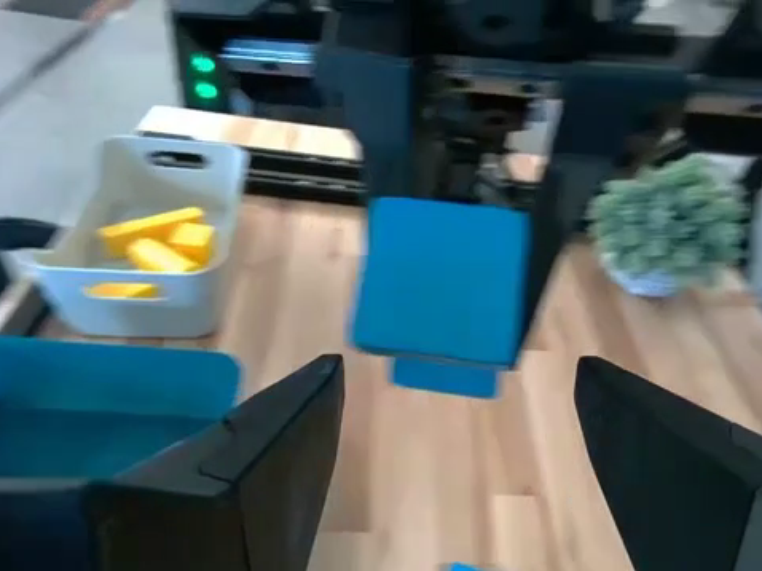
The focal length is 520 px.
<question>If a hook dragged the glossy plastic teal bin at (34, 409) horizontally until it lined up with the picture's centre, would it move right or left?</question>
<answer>Right.</answer>
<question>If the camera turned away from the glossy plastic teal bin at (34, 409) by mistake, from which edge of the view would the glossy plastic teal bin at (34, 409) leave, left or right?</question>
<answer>Left.</answer>
